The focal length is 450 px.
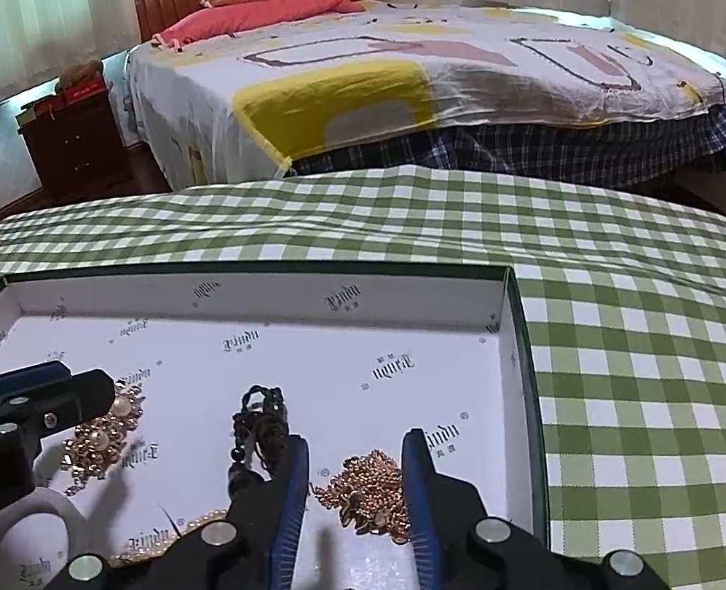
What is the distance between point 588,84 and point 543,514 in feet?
2.414

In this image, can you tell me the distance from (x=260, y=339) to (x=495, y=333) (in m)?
0.114

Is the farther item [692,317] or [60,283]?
[60,283]

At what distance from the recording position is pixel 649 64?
0.803m

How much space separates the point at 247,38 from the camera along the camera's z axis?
1.299m

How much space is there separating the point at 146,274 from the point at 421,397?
0.158m

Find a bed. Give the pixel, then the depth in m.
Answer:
(438, 64), 0.470 m

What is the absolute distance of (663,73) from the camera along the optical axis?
0.781 metres

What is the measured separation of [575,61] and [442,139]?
17.47 inches

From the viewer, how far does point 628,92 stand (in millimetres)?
662

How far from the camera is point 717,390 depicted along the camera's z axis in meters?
0.165

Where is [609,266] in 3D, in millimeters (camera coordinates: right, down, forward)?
(150, -20, 242)

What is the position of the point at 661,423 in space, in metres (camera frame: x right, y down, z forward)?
(0.131, 0.052, 0.157)

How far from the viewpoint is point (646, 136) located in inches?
28.00

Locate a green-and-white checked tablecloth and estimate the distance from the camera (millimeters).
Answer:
[692,385], 170 millimeters

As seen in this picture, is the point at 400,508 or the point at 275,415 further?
the point at 275,415

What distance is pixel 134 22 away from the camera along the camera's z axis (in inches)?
67.29

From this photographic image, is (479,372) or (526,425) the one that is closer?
(526,425)

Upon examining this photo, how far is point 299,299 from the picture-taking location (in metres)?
0.217
